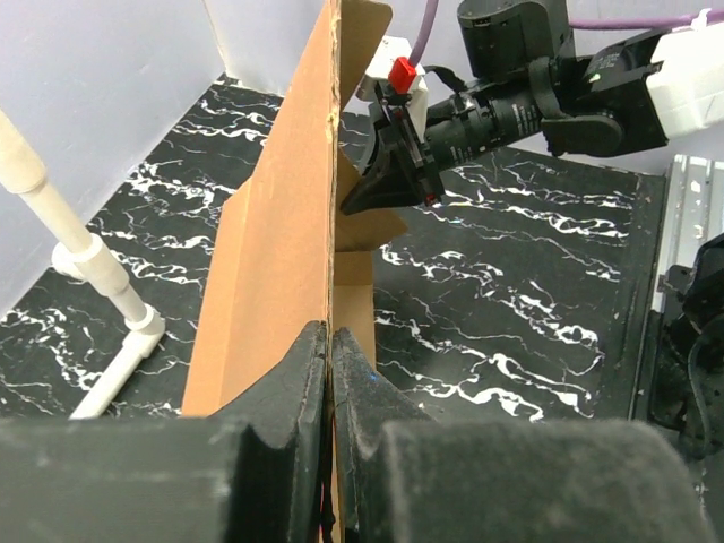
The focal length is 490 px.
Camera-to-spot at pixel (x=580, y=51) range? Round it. around 62 centimeters
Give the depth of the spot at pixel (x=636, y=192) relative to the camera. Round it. around 67 centimeters
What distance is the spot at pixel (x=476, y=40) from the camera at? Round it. around 36 centimeters
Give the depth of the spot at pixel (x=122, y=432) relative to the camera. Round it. around 3 centimeters
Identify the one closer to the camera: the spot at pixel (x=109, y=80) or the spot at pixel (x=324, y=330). the spot at pixel (x=324, y=330)
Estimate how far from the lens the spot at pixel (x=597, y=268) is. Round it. around 61 centimeters
